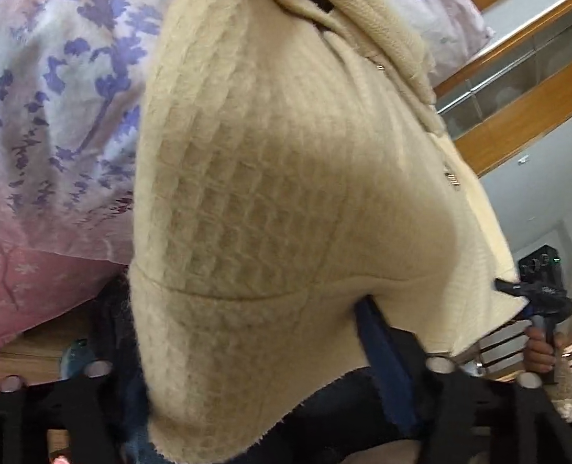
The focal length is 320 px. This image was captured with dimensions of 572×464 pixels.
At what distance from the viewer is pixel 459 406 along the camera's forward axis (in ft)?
0.205

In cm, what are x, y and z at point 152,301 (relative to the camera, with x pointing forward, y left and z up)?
(7.3, 3.2, -1.7)

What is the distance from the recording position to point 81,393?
0.207 feet

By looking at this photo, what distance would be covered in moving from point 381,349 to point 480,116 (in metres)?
1.970

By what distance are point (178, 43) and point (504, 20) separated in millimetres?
1178

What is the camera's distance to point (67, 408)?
5.7 centimetres

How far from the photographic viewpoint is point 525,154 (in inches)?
62.43

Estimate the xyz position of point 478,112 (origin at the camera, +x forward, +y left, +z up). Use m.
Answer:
(1.523, -1.113, 0.669)

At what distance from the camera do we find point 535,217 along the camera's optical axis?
7.847 feet

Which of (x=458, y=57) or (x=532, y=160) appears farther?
(x=532, y=160)

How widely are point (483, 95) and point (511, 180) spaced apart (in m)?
0.701

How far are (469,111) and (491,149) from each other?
0.252 m

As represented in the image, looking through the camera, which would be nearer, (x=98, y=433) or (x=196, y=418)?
(x=98, y=433)

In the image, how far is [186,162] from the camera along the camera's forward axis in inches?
2.62

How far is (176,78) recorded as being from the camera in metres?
0.063

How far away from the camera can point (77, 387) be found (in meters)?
0.065
